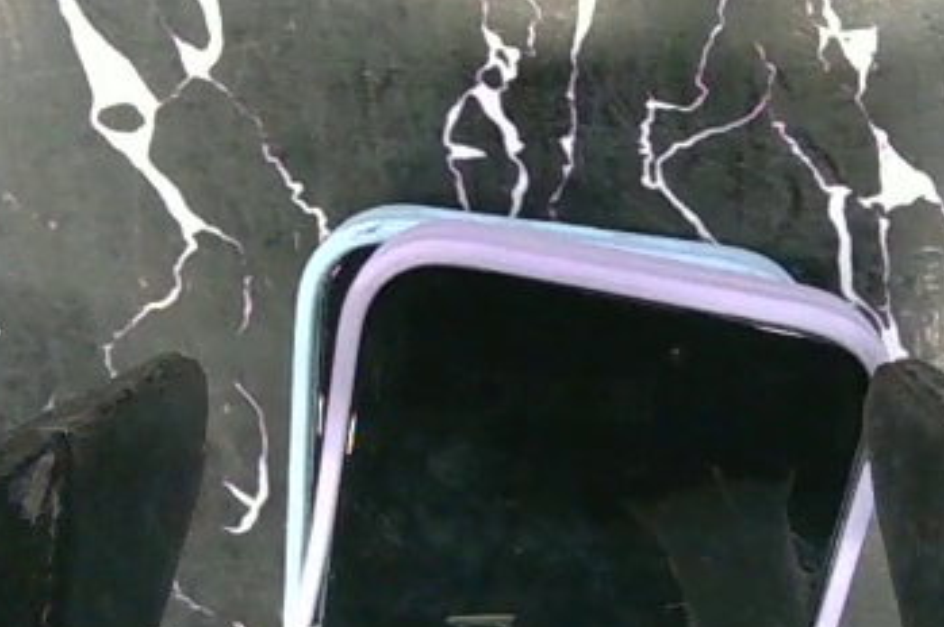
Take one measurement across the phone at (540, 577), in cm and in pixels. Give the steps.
Actual span ≈ 8.1 cm
Endpoints: (310, 540), (836, 626)
Apparent span = √((836 - 310)² + (626 - 540)²) = 533 px
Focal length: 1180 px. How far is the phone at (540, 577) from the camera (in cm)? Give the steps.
Depth = focal length × actual span / apparent span = 1180 × 8.1 / 533 = 17.9 cm
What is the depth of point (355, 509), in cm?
17.3
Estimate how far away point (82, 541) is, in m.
0.112
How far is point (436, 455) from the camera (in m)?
0.171
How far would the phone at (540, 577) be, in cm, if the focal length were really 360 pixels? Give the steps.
Depth = focal length × actual span / apparent span = 360 × 8.1 / 533 = 5.5 cm
